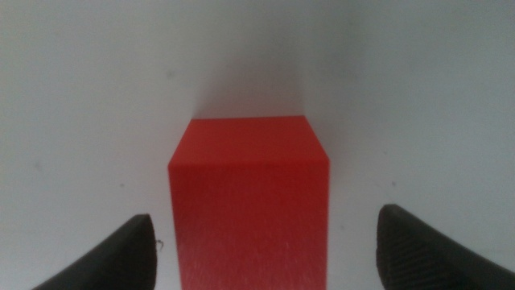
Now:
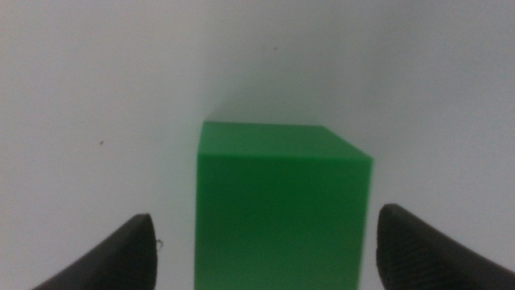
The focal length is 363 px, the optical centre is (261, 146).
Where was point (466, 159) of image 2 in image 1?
out of view
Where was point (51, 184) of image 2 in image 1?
out of view
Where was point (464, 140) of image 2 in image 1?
out of view
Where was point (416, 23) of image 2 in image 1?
out of view
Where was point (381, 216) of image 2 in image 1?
on the gripper
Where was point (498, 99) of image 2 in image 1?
out of view
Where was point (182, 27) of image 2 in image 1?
out of view
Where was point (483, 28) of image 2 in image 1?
out of view
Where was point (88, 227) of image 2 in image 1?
out of view
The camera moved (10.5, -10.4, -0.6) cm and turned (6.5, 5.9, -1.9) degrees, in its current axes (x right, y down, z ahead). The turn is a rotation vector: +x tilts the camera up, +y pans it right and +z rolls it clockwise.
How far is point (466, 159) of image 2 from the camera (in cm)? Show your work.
Match in image 1: out of view, so can't triangulate
Estimated depth ~ 15.3 cm
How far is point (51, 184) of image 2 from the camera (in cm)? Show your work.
Match in image 1: out of view, so can't triangulate
Estimated depth ~ 13.6 cm
